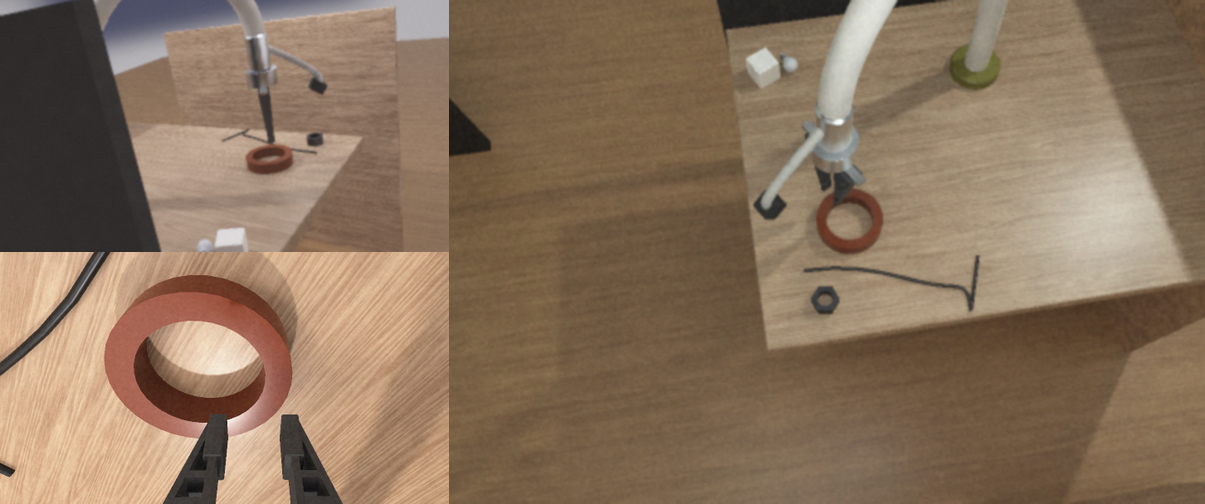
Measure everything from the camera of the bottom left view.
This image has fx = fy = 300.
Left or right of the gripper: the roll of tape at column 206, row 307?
Confirmed: left.

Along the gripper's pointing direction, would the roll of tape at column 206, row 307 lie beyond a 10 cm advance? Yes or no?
no

